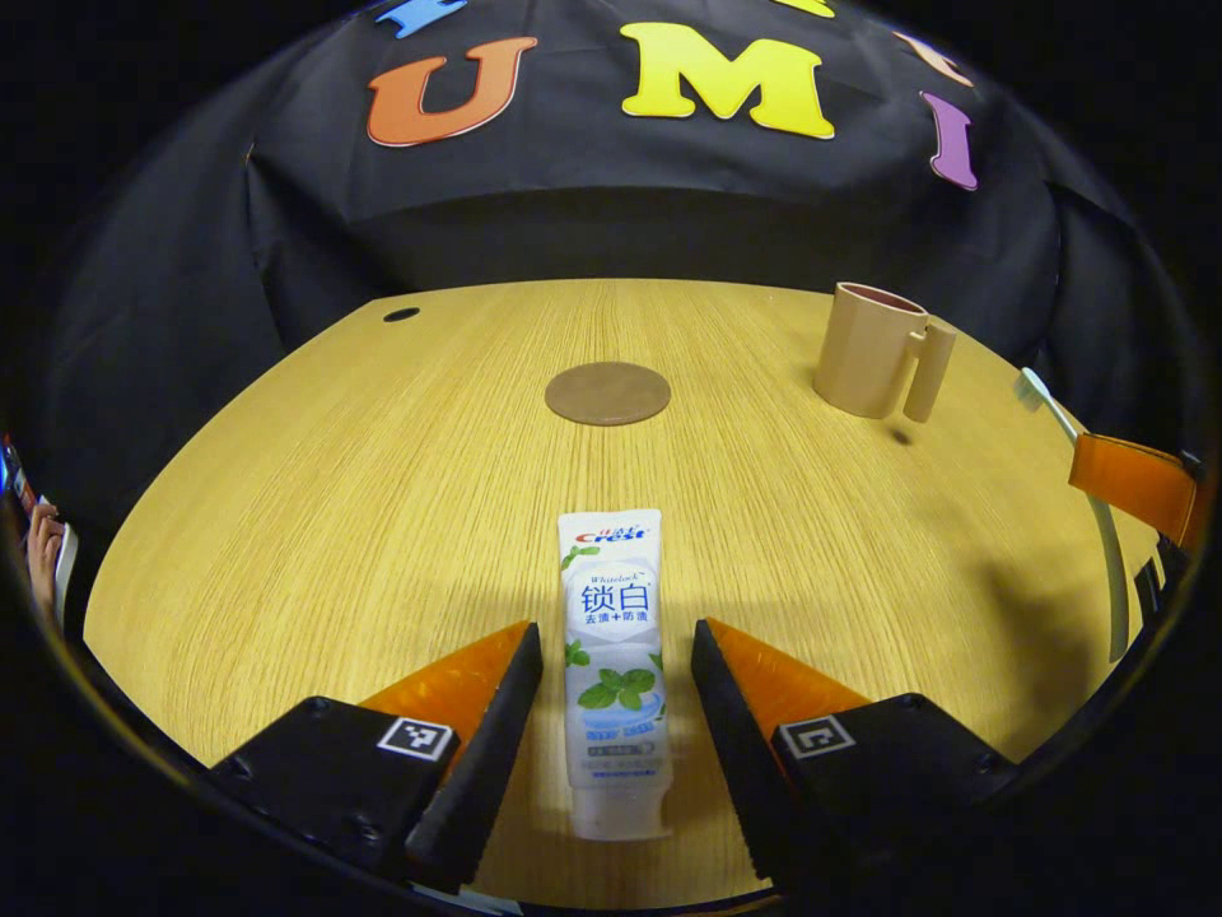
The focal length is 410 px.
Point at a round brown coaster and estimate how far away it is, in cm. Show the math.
Location: (607, 392)
Endpoints: (545, 393), (671, 393)
Size in the image = 671 - 545 = 126 px
Actual size ≈ 9.3 cm
Distance from the camera = focal length * actual size / size in the image = 410 * 9.3 / 126 = 30.3 cm
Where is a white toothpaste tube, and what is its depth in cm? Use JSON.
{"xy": [612, 662], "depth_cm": 13.0}
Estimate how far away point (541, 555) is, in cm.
17.8
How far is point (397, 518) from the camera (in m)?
0.191
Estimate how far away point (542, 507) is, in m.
0.202
